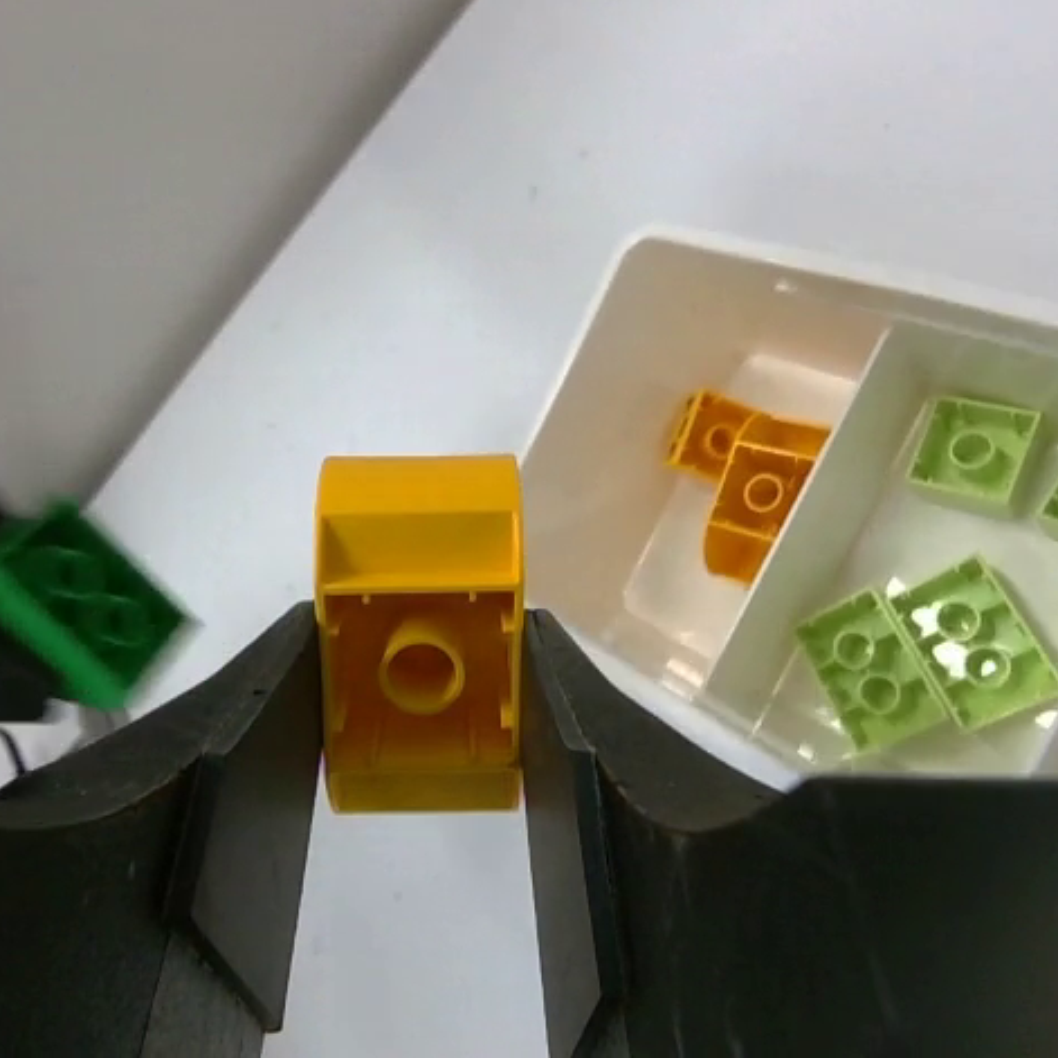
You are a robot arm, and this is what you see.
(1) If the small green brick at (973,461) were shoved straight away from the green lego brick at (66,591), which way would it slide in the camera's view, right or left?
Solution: right
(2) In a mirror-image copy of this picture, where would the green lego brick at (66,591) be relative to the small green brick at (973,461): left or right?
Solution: right
